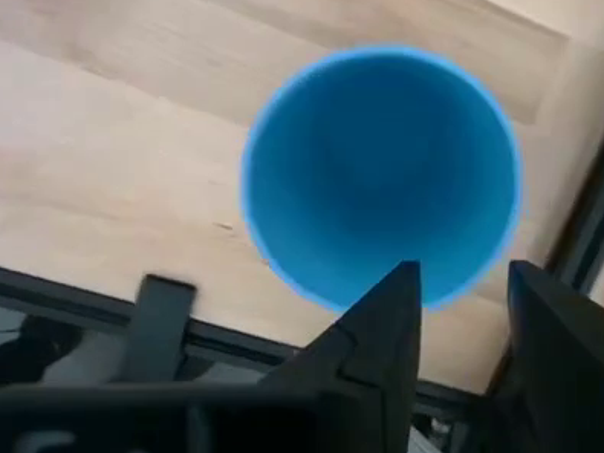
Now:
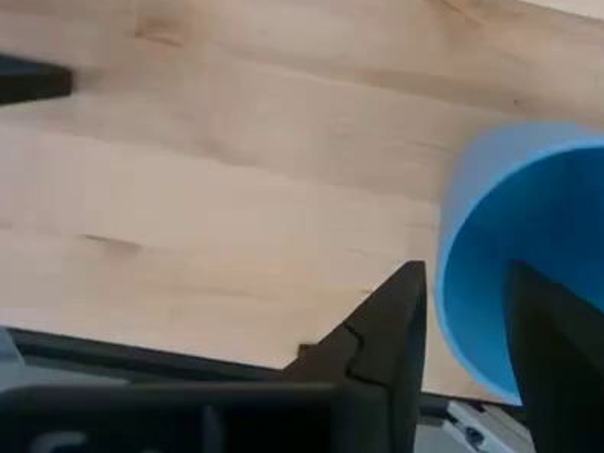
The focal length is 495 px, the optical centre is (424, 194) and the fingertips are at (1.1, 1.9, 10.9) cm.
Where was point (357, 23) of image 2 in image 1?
out of view
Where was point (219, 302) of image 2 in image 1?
[64, 219]
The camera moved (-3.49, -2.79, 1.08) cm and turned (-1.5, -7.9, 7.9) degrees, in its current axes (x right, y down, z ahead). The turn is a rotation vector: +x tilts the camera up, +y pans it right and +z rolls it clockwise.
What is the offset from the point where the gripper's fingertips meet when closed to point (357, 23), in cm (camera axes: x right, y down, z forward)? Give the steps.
Same point in image 1: out of view, so can't triangulate
Depth ≈ 20.6 cm
Right of the camera = (x - centre x) · depth / focal length = (357 - 424) · 20.6 / 495 = -2.8 cm
Down from the camera = (y - centre y) · depth / focal length = (23 - 194) · 20.6 / 495 = -7.1 cm
Offset = (right, down, depth) - fingertips = (-2.8, -7.1, 20.6) - (1.1, 1.9, 10.9) = (-3.9, -9.0, 9.7) cm
Would the fingertips close on that exact spot? no
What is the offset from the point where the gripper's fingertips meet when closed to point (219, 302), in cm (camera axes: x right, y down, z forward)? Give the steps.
Same point in image 1: (64, 219)
Lens distortion: small
Corrected for the turn = (64, 219) rotated by (1.5, 7.9, -7.9) degrees = (165, 245)
Disparity in y = 245 - 302 = -57 px
Pixels from centre = 245 - 194 = 51 px
Depth = (focal length · move down - pixels from centre · move ahead) / disparity = (495 · (-2.79) - 51 · 1.08) / (-57) = (-1381.05 - 55.08) / (-57) = -1436.13 / (-57) = 25.2 cm
Right of the camera = (x - centre x) · depth / focal length = (219 - 424) · 25.2 / 495 = -10.4 cm
Down from the camera = (y - centre y) · depth / focal length = (302 - 194) · 25.2 / 495 = 5.5 cm
Offset = (right, down, depth) - fingertips = (-10.4, 5.5, 25.2) - (1.1, 1.9, 10.9) = (-11.5, 3.6, 14.3) cm
Would the fingertips close on that exact spot? no
